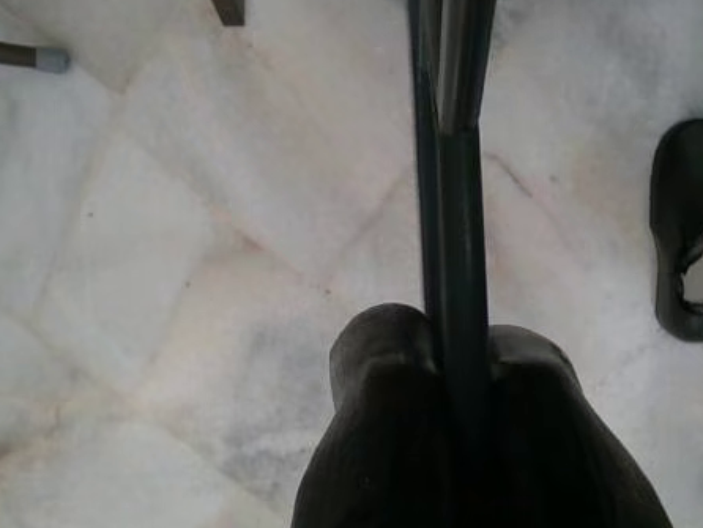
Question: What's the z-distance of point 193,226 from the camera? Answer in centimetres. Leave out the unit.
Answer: 67.1

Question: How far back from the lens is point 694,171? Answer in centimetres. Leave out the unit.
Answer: 52.1

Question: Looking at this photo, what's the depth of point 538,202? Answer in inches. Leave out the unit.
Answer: 23.0

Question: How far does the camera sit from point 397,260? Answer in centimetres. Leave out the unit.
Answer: 62.7

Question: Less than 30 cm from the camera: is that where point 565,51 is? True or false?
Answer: False.

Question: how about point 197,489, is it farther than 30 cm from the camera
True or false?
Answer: True.

